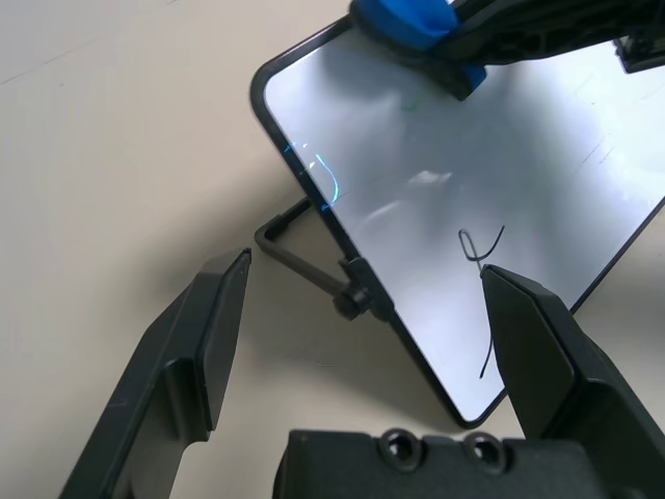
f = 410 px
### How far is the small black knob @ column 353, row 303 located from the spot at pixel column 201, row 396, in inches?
About 3.9 inches.

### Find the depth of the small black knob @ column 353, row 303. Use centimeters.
About 17.4 centimeters.

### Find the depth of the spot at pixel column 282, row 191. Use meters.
About 0.286 meters.

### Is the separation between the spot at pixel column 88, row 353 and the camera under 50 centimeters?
Yep.

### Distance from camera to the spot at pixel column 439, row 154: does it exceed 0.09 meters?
Yep.

